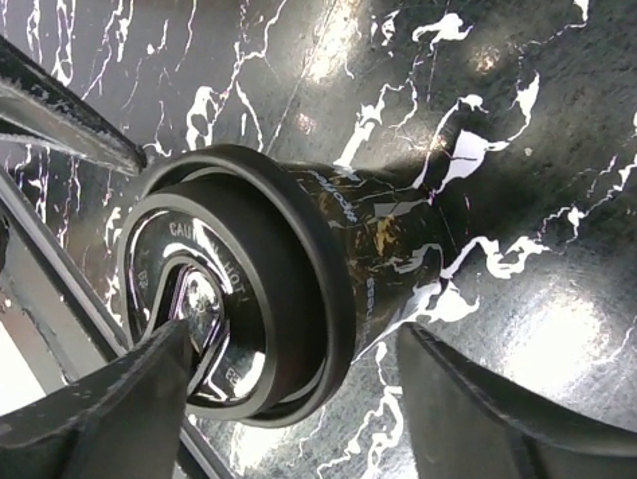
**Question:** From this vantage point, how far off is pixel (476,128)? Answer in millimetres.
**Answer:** 205 mm.

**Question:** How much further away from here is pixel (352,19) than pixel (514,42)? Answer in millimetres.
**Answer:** 39 mm.

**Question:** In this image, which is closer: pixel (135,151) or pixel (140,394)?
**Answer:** Pixel (140,394).

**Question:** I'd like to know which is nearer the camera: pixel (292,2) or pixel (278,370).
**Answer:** Pixel (278,370).

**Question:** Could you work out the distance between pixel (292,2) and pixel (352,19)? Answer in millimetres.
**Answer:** 36 mm.

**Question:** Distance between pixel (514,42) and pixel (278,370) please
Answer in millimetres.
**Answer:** 143 mm.

